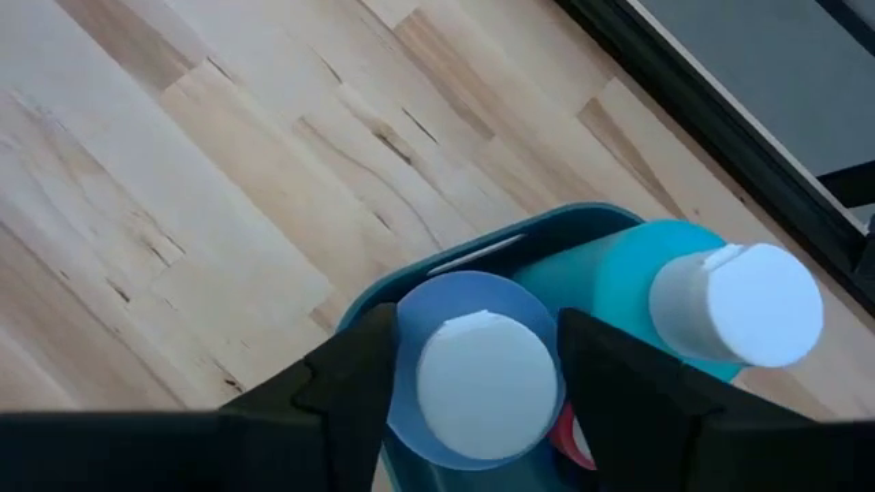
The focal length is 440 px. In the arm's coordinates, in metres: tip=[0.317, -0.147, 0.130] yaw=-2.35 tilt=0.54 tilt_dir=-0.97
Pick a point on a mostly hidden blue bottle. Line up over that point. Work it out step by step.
Mostly hidden blue bottle: at (470, 368)
Where the gripper would land: (480, 323)
Gap right in the picture ≈ -0.005 m
Gap up in the picture ≈ -0.009 m
Picture right, in the arm's axes = (cos(yaw), sin(yaw)) = (cos(-2.35), sin(-2.35)) = (-0.703, -0.711)
Picture up, in the arm's axes = (-sin(yaw), cos(yaw)) = (0.711, -0.703)
Move = gap right · picture right + gap up · picture up = -0.005 · (-0.703, -0.711) + (-0.009) · (0.711, -0.703) = (-0.003, 0.010) m
Target = tip + move = (0.317, -0.147) + (-0.003, 0.010) = (0.314, -0.137) m
Length of the move = √((-0.003)² + 0.010²) = 0.010 m
Lined up already (within 0.02 m)? 0.010 < 0.02, so yes
